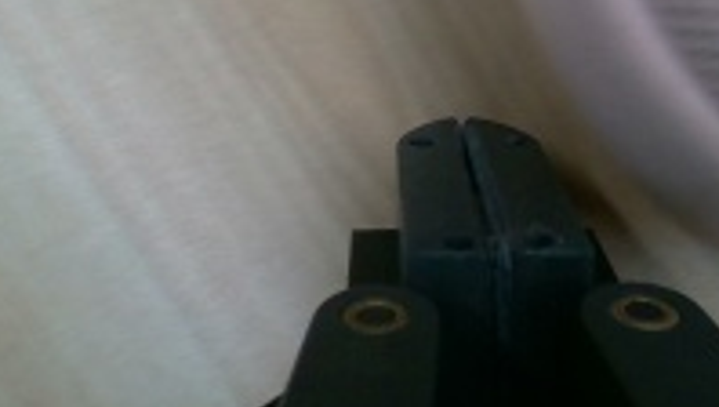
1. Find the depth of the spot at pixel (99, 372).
~0.121 metres.
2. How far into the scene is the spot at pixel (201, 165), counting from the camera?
~0.118 metres.
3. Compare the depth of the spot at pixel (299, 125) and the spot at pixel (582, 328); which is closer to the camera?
The spot at pixel (582, 328).
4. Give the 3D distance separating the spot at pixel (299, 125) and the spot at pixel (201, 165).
~0.016 metres.
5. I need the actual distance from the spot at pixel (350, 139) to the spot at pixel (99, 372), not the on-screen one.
~0.050 metres.
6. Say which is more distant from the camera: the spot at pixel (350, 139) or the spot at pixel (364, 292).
The spot at pixel (350, 139).
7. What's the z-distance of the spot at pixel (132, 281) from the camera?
~0.120 metres.
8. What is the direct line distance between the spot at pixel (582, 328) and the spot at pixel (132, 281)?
~0.073 metres.
